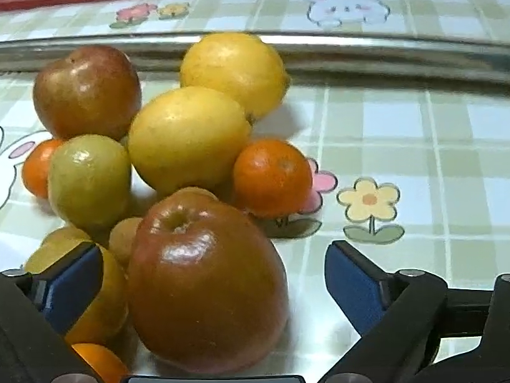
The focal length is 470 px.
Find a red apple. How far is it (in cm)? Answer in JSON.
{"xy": [208, 296], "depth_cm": 12.7}
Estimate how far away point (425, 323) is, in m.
0.074
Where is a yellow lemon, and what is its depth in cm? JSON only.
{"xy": [235, 65], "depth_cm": 25.0}
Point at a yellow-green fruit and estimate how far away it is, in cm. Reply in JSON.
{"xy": [90, 169], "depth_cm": 21.8}
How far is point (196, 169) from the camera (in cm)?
21.9
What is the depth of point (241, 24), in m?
0.387
